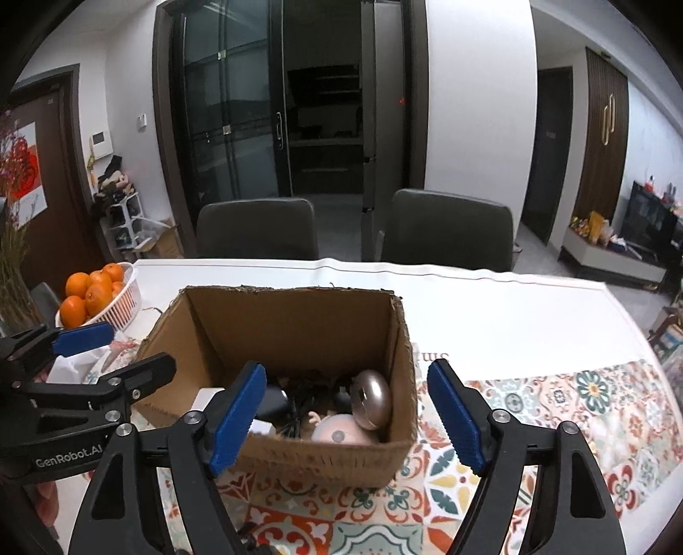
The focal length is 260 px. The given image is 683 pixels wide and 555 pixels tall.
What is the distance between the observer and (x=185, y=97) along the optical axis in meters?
1.030

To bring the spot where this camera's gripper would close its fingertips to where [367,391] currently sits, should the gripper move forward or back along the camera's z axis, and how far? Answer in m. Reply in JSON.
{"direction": "forward", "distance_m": 0.103}

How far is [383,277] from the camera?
0.522m

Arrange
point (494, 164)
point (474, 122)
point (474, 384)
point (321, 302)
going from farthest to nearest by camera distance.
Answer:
point (494, 164) → point (474, 122) → point (474, 384) → point (321, 302)

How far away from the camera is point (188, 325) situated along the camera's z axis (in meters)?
0.257

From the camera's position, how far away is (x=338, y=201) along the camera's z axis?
118.67 inches

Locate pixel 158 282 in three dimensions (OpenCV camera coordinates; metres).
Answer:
(-0.467, -0.028, 0.538)

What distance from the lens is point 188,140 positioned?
1209 mm

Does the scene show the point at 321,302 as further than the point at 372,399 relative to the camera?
Yes

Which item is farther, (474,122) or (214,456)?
(474,122)

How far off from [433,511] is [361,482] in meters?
0.093

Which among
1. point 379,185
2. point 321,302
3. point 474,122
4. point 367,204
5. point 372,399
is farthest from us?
point 367,204

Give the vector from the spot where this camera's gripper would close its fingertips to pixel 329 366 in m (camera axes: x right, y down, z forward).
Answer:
(-0.020, 0.049, 0.177)

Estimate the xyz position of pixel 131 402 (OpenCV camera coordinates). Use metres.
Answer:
(-0.103, 0.052, 0.087)

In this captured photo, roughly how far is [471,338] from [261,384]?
1.190ft

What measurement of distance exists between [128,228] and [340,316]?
1.833m

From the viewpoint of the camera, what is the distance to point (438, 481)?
217 mm

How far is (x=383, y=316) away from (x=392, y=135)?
4.420ft

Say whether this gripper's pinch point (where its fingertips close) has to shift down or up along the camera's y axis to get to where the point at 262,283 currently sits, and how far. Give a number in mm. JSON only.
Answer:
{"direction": "up", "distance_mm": 58}

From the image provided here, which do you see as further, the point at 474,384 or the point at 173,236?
the point at 173,236

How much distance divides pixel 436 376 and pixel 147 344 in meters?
0.236

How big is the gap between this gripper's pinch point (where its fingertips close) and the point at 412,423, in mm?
56

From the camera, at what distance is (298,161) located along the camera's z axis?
115.50 inches

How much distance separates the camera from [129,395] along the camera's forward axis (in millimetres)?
86

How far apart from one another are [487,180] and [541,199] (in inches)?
79.34

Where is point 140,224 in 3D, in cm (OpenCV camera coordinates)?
(-138.9, -47.2, 133.5)

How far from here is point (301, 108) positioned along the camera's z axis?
2635mm
